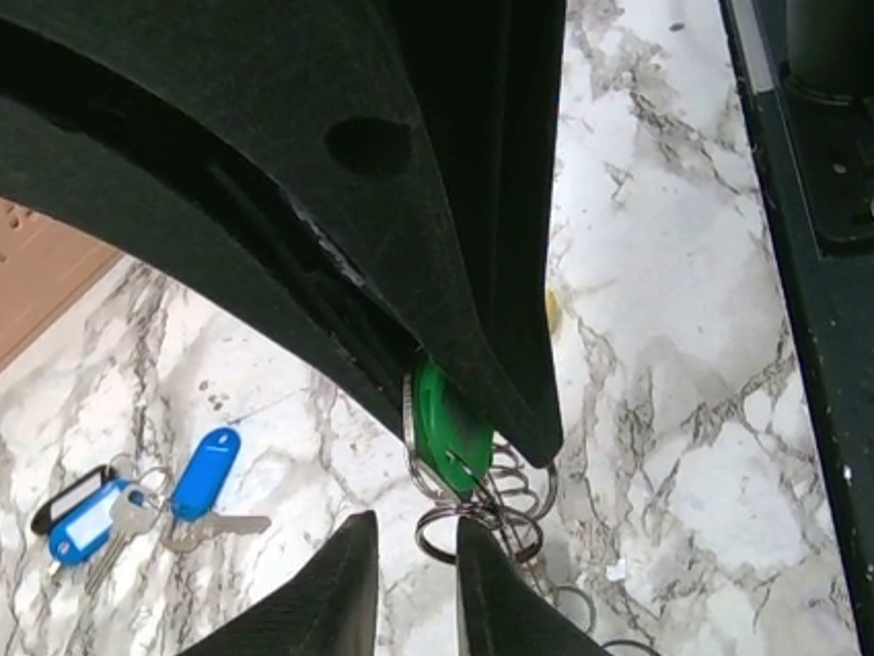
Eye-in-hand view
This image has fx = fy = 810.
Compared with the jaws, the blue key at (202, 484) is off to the left.
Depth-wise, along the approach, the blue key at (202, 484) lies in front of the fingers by 135mm.
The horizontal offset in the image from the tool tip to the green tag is 7mm right.
